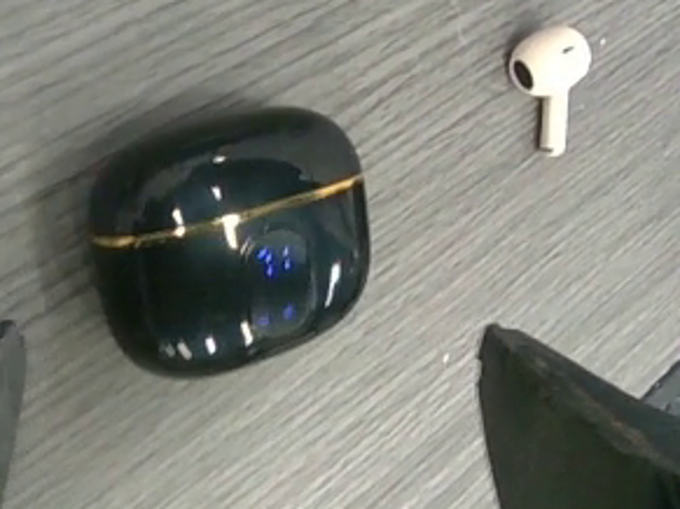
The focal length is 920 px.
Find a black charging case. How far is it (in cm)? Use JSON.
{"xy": [230, 220], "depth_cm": 15.1}
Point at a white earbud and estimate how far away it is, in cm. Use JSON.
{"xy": [545, 64], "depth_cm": 21.1}
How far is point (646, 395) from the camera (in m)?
0.275
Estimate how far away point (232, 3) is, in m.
0.171
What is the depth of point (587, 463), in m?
0.099
